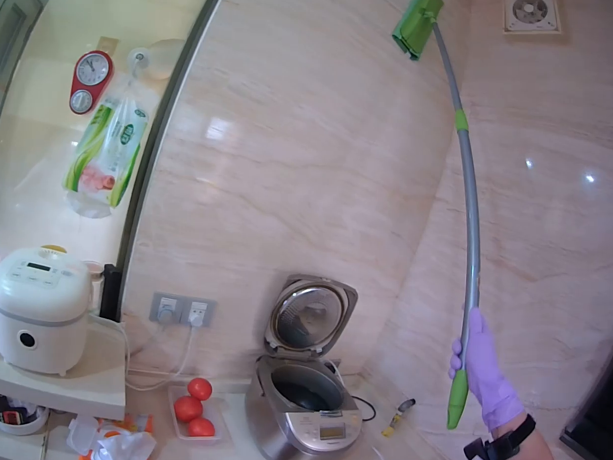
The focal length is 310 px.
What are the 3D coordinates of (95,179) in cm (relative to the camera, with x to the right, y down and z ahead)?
(-46.6, -11.9, 55.9)

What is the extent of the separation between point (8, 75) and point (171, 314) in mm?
1507

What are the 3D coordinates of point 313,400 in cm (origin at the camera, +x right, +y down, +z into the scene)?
(3.7, 53.5, 85.9)

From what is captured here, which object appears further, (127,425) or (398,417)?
(398,417)

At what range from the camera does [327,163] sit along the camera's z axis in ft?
2.79

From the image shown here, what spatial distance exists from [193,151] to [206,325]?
475 mm

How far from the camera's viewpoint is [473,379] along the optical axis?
0.34 m

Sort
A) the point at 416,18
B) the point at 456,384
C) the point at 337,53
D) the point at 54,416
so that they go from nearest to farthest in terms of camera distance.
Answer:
the point at 456,384, the point at 54,416, the point at 337,53, the point at 416,18

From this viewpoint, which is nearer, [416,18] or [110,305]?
[110,305]

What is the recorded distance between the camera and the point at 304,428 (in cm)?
60.4

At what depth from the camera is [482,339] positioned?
369mm

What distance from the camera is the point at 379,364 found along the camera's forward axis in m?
1.16

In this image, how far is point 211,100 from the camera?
0.66 m

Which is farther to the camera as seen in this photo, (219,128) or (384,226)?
(384,226)

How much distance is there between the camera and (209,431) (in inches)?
25.00

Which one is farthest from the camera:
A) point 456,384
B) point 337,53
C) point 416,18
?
point 416,18

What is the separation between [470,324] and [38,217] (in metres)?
1.72

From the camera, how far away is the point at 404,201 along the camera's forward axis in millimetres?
1043

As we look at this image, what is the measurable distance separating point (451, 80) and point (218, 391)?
1128mm

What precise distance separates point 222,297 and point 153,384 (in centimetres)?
35.7

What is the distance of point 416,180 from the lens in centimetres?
103.7

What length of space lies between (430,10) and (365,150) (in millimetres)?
673

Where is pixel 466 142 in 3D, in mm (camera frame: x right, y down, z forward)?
(342, -183, 563)
